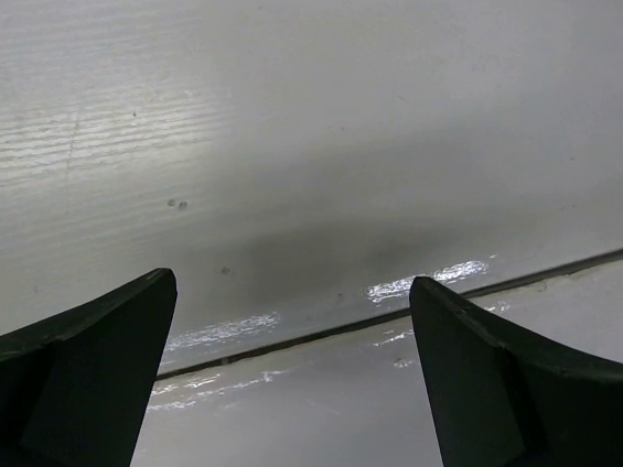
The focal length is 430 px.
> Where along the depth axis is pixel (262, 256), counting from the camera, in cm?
22 cm
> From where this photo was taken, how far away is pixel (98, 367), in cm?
10 cm
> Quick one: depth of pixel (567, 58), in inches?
9 in
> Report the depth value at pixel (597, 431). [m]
0.05 m
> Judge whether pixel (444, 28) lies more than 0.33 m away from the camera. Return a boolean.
false
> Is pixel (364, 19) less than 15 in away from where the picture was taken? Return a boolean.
true
